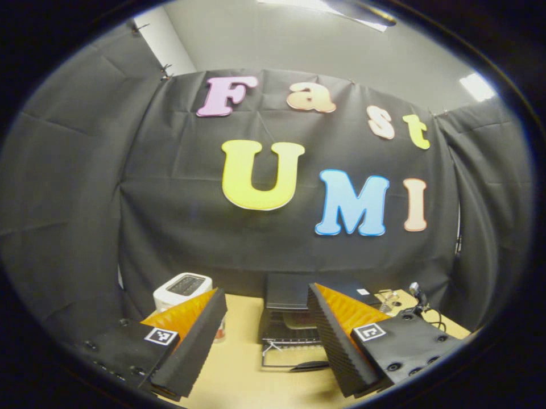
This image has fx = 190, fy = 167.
Q: dist pixel (164,205) to pixel (139,207) (cm)? Answer in a sentence.
A: As the crow flies, pixel (164,205) to pixel (139,207) is 14.3 centimeters.
Q: Pixel (301,296) vs pixel (183,139), which is nearer the lens? Answer in a sentence.
A: Weighing pixel (301,296) against pixel (183,139) for camera distance, the nearer is pixel (301,296).
Q: For pixel (382,115) and pixel (139,207), whose distance to the camera is larger? Answer in a sentence.
A: Between pixel (382,115) and pixel (139,207), the one lying at greater depth is pixel (382,115).
